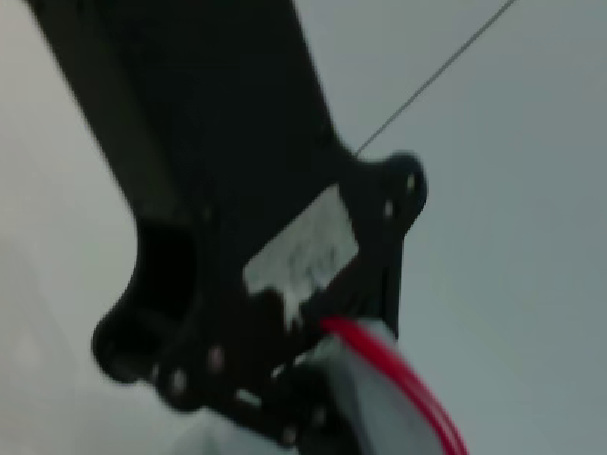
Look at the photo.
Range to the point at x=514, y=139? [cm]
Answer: 52.2 centimeters.
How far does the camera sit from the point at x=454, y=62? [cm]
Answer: 57.4 centimeters.
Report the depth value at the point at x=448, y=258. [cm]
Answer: 53.0 centimeters.
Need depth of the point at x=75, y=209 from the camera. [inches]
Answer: 18.0 inches.
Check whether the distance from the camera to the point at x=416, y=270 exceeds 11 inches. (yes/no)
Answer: Yes.
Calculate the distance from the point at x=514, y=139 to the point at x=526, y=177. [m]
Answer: 0.028 meters.
